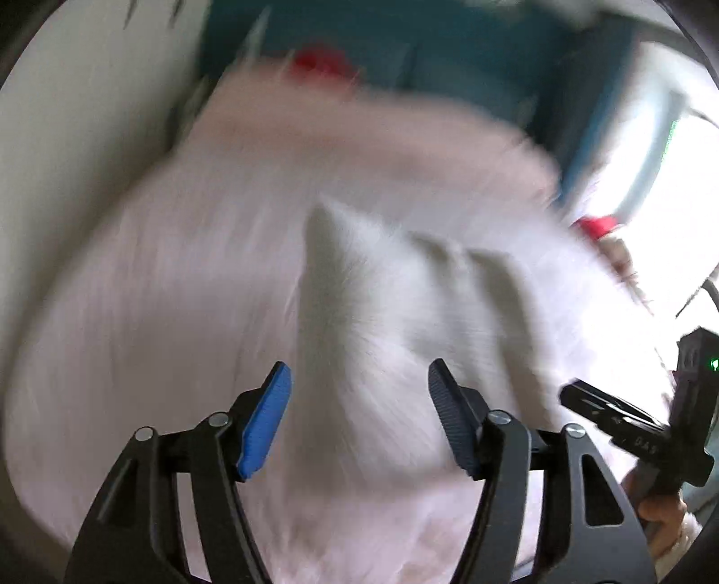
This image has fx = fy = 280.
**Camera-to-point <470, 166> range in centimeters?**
100.6cm

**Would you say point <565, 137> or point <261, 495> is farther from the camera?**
point <565, 137>

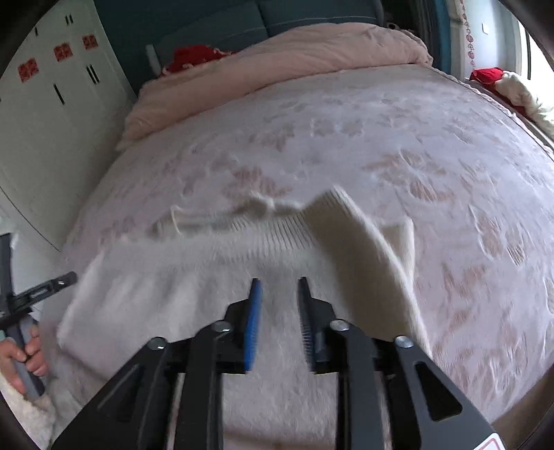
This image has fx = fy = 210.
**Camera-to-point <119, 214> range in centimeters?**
45.1cm

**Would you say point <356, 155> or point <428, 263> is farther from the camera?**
point <356, 155>

